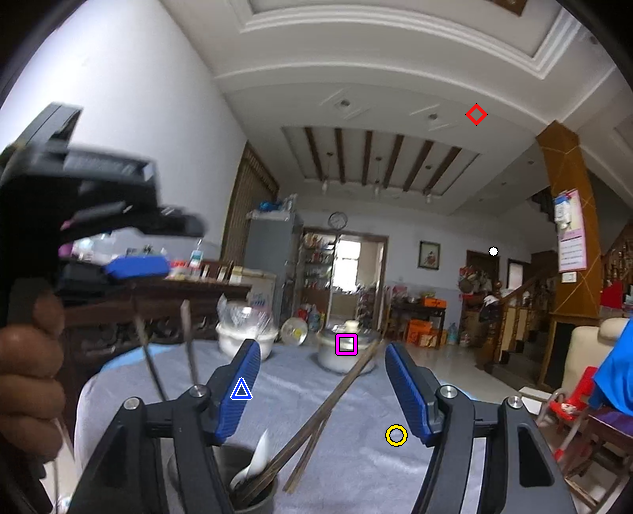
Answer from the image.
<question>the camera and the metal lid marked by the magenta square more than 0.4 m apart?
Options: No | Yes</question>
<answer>Yes</answer>
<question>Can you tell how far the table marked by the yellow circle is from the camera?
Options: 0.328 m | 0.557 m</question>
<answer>0.328 m</answer>
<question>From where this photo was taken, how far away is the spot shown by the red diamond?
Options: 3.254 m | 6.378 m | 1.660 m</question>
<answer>1.660 m</answer>
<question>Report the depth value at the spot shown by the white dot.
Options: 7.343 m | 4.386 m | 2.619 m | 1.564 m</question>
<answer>4.386 m</answer>
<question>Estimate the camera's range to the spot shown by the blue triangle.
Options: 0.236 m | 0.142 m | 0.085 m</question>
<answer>0.085 m</answer>
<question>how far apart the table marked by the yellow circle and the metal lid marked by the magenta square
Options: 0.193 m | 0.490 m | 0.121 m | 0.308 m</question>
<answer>0.308 m</answer>
